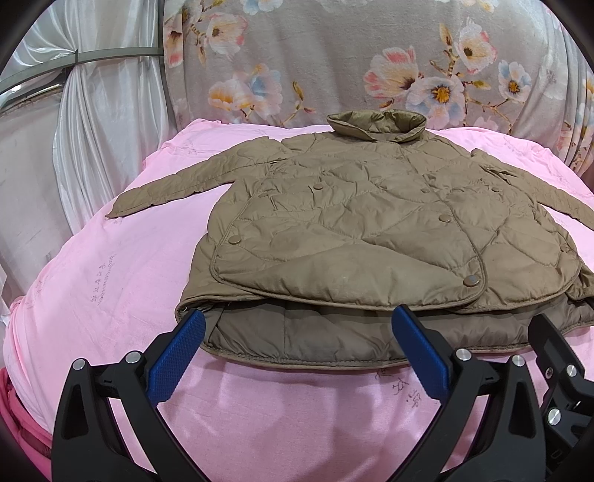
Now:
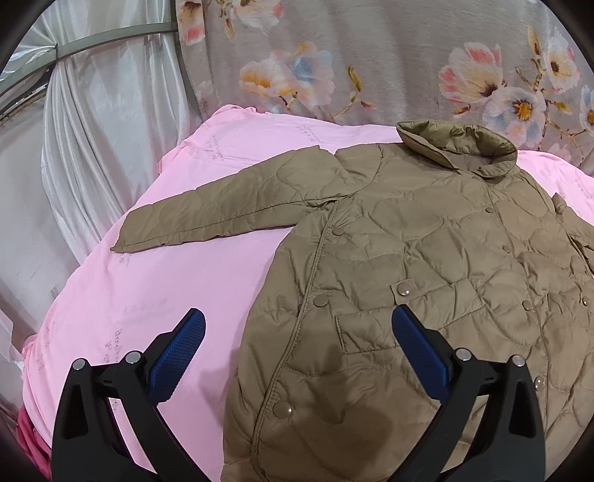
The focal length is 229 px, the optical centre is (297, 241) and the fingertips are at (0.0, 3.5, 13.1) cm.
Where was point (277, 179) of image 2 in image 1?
[237, 155]
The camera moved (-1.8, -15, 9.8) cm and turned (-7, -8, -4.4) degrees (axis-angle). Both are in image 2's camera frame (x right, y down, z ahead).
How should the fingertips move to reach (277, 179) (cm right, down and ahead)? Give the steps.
In image 1: (237, 155)
Lens distortion: too large to triangulate
Depth ≈ 34.3 cm
Right of the camera ≈ -3.1 cm
Down from the camera ≈ -9.6 cm
Offset = (right, down, depth) - fingertips = (-3.1, -9.6, 34.3) - (0.0, 3.5, 13.1) = (-3.1, -13.1, 21.2) cm
Between the fingers? no
